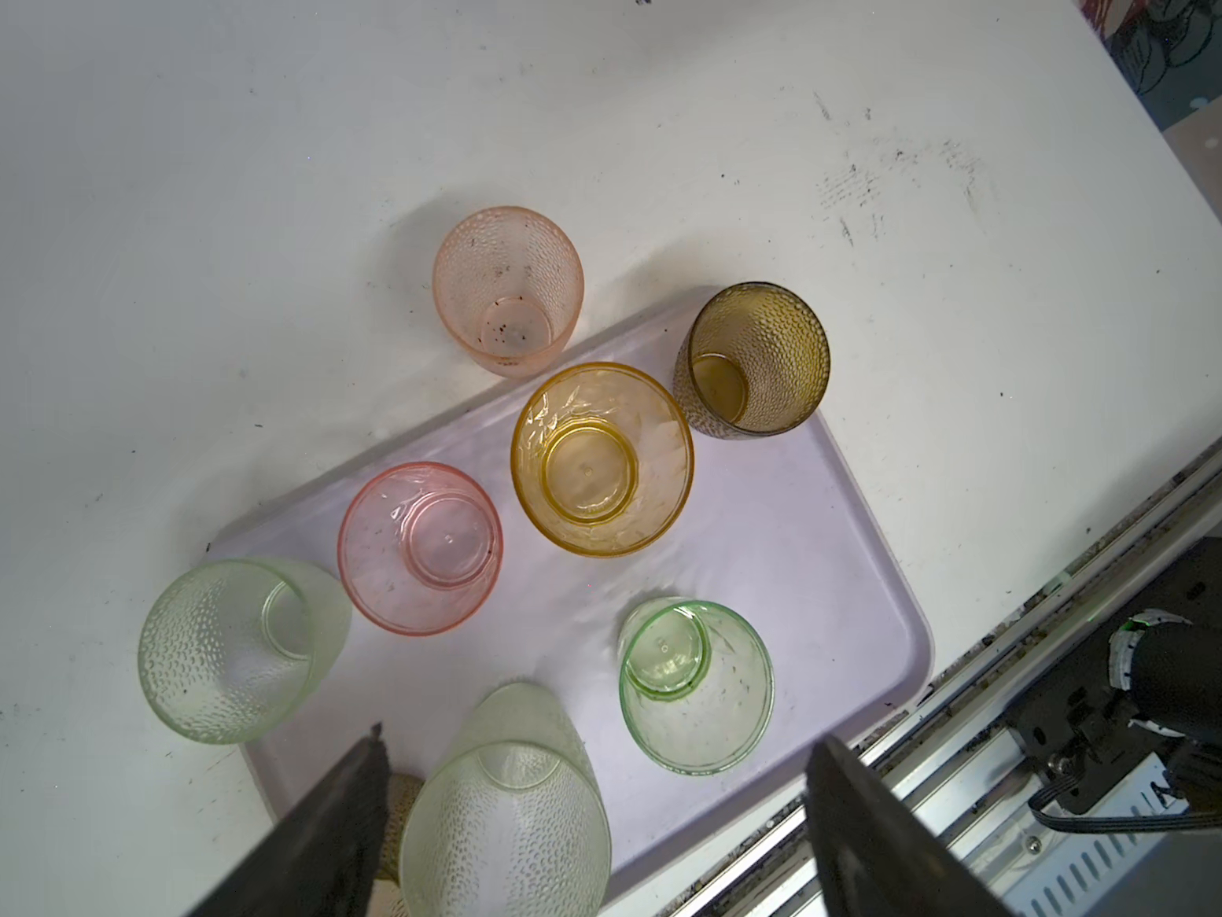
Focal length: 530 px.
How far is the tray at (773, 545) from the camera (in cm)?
30.6
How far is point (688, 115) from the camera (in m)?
0.36
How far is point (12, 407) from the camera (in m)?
0.31
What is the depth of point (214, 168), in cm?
32.9
